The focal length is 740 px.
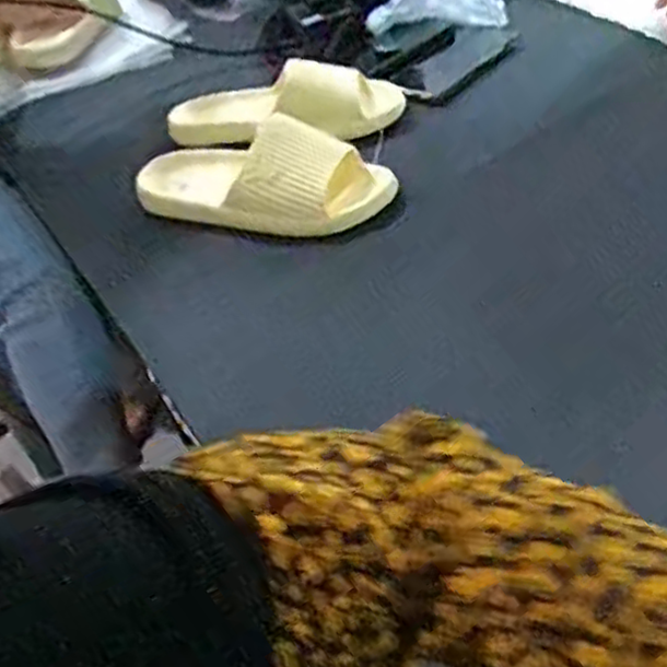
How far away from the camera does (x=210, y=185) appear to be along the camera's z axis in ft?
2.641

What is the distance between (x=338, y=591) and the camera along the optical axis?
23.5cm

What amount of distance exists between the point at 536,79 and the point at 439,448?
653mm

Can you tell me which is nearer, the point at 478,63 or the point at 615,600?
the point at 615,600

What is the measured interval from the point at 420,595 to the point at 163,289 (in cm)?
53.4

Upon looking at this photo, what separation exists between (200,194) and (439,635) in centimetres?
64.3

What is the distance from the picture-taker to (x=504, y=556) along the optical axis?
22.8 cm

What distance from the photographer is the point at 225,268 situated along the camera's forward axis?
69.7 cm

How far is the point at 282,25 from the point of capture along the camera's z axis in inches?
44.21

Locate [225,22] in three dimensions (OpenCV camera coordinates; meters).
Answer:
(-0.134, -0.421, 1.140)

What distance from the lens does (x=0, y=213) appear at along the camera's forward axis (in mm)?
1009

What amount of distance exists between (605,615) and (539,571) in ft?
0.082

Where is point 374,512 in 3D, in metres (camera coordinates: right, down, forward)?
(0.013, 0.057, 0.229)

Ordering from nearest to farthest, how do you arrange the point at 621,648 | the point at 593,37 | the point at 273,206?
the point at 621,648 → the point at 273,206 → the point at 593,37

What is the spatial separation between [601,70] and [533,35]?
0.513 feet

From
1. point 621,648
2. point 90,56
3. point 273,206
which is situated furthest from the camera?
point 90,56

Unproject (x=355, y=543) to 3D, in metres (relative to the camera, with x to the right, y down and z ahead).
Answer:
(0.008, 0.066, 0.228)

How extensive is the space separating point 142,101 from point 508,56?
48.8 centimetres

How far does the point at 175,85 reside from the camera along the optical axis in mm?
1077

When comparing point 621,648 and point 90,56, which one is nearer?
point 621,648

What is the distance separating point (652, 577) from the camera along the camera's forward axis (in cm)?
21.1

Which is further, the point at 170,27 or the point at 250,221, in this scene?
the point at 170,27

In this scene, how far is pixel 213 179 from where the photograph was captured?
800 mm
